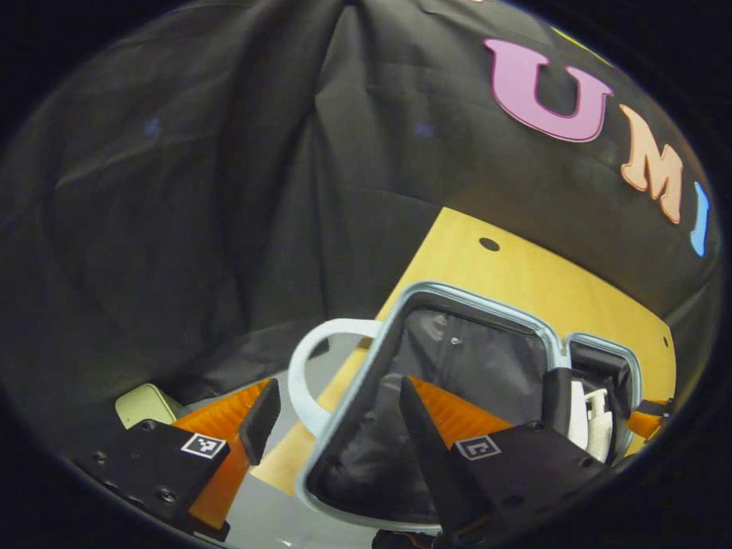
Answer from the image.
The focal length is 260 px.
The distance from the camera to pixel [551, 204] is 50.3 cm.
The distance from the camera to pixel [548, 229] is 54.6 cm.
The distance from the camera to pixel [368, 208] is 72.5 cm.
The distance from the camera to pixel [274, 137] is 47.4 cm.
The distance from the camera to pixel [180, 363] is 55.1 cm.
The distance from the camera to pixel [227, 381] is 76.4 cm.
